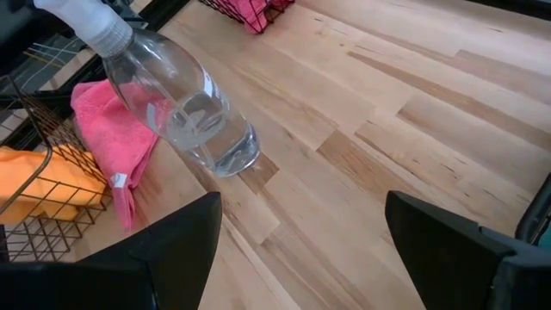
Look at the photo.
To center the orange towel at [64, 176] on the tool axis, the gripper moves 29 cm left and 9 cm down.
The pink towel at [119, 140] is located 43 cm from the end effector's fingertips.
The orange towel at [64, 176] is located 38 cm from the end effector's fingertips.
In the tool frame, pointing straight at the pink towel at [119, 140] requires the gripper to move down.
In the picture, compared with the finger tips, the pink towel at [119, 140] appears higher.
